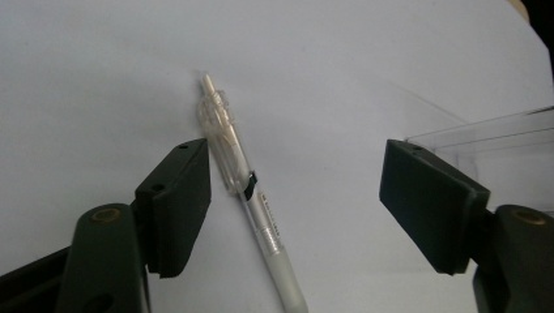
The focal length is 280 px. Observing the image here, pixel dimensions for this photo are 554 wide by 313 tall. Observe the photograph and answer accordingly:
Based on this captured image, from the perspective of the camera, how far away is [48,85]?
0.368ft

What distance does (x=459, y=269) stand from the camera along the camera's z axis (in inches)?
2.96

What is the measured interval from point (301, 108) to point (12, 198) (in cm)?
14.4

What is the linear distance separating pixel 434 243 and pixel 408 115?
0.608ft

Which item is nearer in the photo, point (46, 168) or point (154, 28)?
point (46, 168)

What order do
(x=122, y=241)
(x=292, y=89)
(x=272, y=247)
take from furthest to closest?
(x=292, y=89), (x=272, y=247), (x=122, y=241)

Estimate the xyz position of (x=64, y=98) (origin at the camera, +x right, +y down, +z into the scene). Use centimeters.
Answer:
(-8.7, -2.4, 11.4)

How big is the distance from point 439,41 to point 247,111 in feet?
0.804

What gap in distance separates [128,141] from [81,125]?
0.060 ft

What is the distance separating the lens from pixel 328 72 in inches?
7.80

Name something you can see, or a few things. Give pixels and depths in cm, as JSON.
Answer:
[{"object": "pen", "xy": [261, 215], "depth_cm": 15.0}]

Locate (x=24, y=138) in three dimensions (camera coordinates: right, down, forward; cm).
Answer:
(-9.5, -0.7, 10.6)

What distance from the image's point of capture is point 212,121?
0.475 ft

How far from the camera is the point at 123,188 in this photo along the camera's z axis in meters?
0.122

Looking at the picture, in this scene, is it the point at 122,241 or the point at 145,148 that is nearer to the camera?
the point at 122,241

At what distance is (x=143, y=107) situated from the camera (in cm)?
13.0

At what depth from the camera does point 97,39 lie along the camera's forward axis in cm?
12.4

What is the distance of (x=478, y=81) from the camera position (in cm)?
32.9
